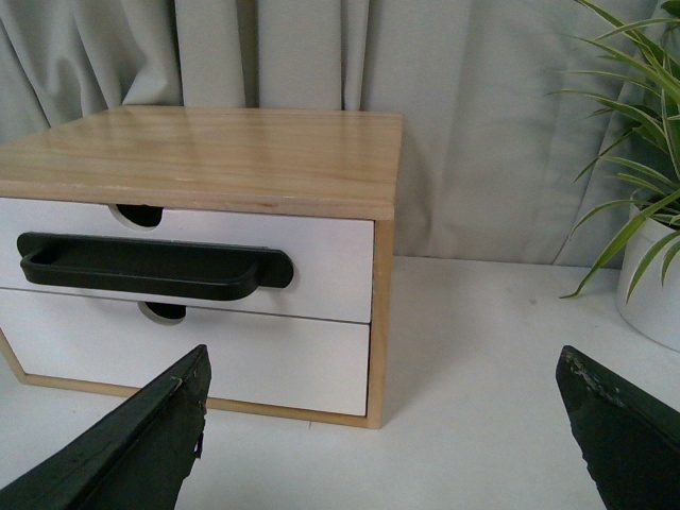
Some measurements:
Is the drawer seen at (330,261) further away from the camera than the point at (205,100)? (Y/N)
N
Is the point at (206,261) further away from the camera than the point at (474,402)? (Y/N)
N
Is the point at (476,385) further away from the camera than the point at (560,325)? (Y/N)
N
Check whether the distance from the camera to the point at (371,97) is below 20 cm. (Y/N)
N
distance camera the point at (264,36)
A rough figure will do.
47 cm
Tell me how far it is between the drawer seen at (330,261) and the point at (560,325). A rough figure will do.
34 cm
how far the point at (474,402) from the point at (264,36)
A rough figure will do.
44 cm
